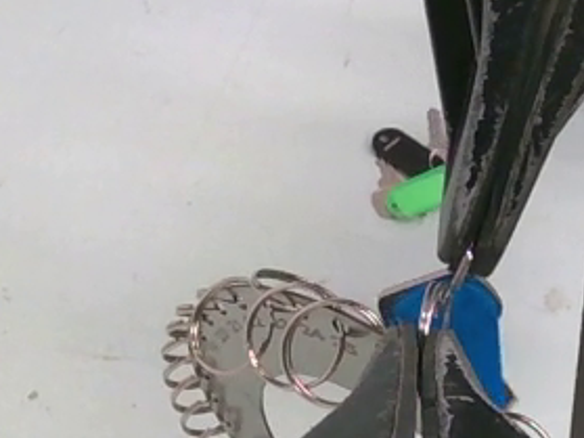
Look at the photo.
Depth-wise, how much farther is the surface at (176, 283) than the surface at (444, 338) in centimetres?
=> 29.5
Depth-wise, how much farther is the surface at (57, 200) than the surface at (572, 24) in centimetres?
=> 33.0
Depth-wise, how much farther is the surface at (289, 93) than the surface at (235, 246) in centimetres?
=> 6.7
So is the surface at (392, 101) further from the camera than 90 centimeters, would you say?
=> no
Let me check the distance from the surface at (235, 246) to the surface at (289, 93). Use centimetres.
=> 11.7
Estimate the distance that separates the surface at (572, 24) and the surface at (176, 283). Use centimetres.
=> 31.7
